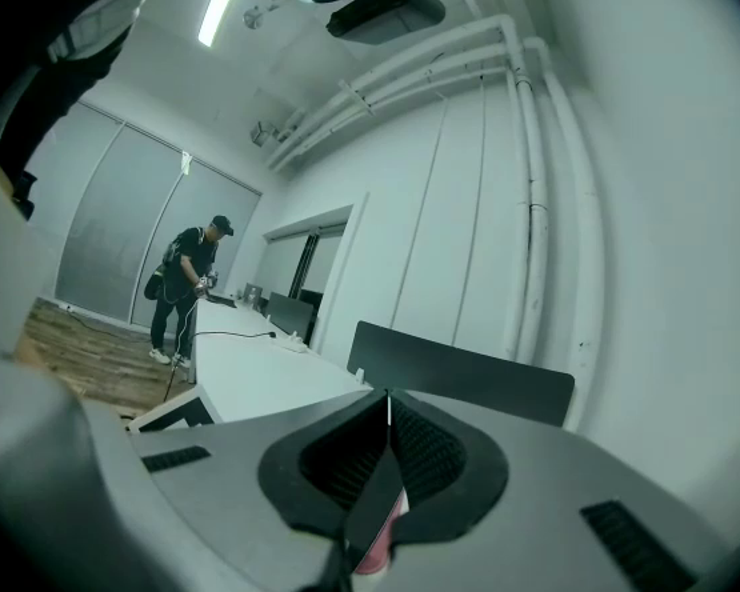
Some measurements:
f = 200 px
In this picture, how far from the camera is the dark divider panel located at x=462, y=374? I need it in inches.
22.0in
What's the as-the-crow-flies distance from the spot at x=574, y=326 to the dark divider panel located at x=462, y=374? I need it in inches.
14.6in
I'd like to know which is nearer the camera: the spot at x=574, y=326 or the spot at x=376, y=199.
the spot at x=574, y=326
